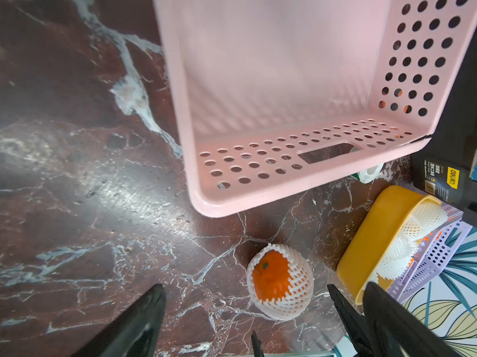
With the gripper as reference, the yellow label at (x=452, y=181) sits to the right.
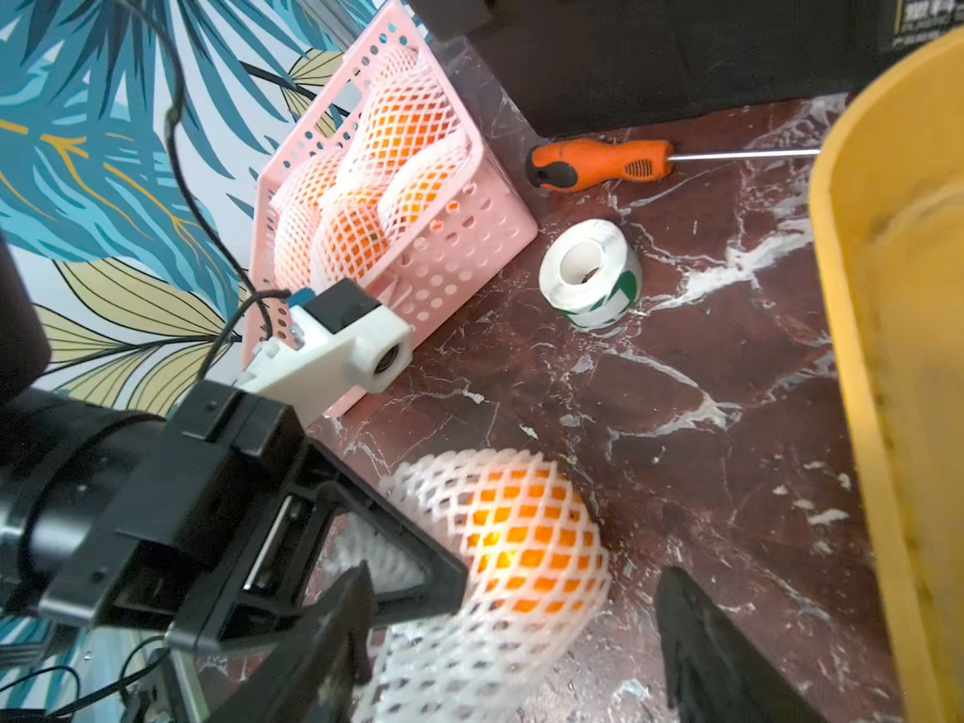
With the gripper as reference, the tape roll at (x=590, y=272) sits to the right.
